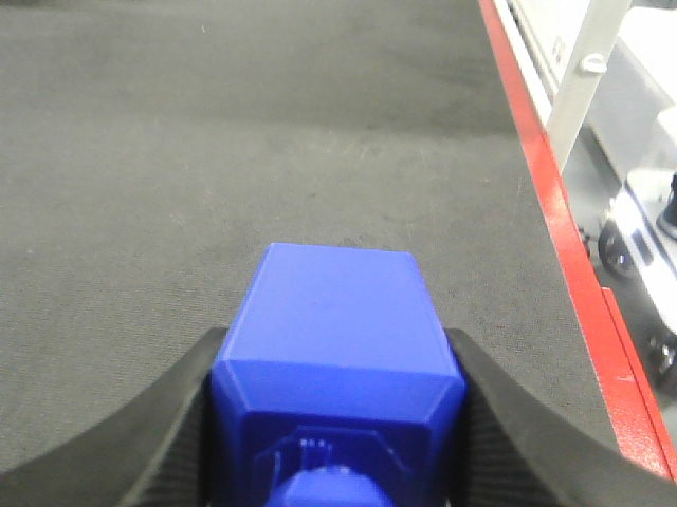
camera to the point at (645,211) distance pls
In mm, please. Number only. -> 1212
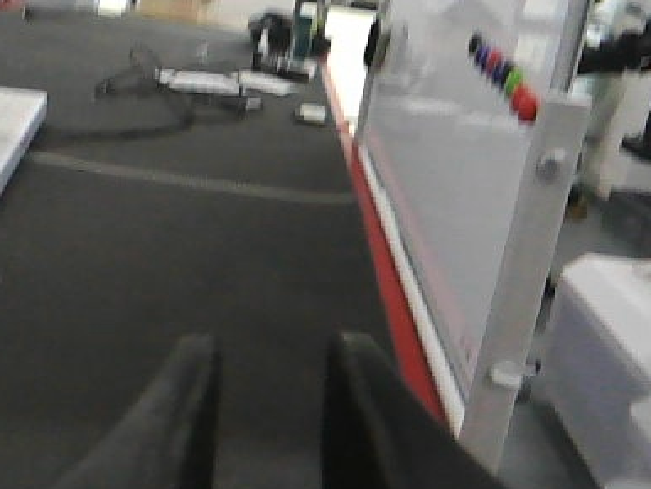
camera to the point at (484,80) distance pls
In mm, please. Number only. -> 907
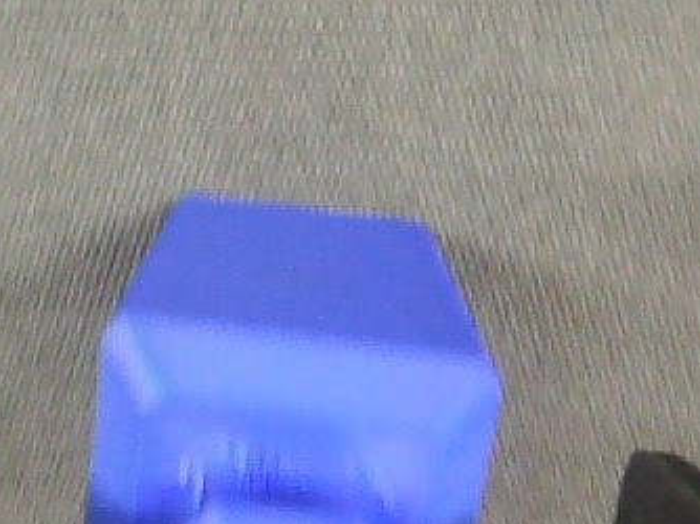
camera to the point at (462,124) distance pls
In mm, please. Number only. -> 180
